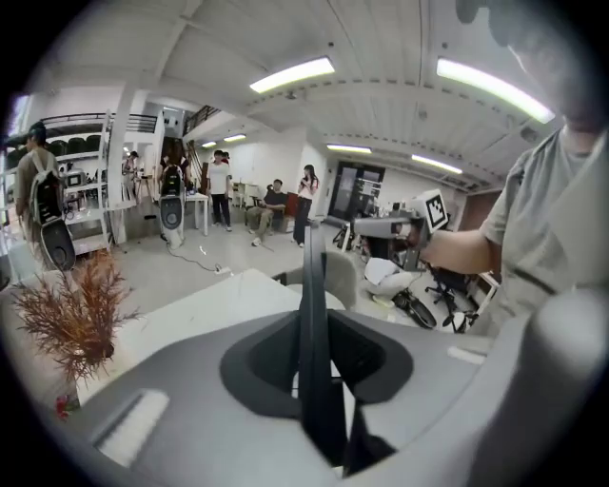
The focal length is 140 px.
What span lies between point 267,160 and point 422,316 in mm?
5046

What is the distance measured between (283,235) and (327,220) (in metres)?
2.893

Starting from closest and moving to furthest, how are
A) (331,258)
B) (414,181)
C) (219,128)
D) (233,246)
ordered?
1. (331,258)
2. (233,246)
3. (219,128)
4. (414,181)

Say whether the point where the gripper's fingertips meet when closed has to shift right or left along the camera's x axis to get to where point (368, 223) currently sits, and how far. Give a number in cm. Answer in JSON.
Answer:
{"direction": "right", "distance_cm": 9.8}

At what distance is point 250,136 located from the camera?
3.952m

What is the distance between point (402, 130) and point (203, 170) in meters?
5.584

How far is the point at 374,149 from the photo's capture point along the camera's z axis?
3.574m

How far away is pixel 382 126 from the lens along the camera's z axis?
2.380 metres

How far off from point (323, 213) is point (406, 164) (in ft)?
11.617

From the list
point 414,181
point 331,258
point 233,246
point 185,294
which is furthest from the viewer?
point 414,181

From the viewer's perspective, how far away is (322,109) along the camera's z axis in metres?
2.335

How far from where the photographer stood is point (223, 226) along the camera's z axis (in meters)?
3.089

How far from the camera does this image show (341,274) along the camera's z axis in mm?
865

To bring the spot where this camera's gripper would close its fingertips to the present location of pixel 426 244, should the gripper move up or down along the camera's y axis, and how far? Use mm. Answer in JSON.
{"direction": "up", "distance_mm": 48}

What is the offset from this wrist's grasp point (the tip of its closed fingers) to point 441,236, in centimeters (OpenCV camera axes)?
(26.1, -6.5, 11.7)

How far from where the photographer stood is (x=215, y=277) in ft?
5.075

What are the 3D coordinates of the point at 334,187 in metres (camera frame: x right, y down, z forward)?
(1.086, -2.193, 5.506)

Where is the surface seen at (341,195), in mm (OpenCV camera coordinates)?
(1337, -1862, 5460)

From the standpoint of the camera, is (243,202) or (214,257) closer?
(214,257)

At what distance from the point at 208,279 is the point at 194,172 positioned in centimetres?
553.4

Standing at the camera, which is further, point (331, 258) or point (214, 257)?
point (214, 257)

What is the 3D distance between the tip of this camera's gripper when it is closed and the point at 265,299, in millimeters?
426

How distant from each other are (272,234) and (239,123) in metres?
3.397

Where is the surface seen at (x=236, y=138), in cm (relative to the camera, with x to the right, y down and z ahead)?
(-231.4, -339.6, 379.4)

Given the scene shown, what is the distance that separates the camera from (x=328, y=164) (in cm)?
463.3

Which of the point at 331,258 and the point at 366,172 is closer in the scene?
the point at 331,258

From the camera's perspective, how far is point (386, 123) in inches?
85.84
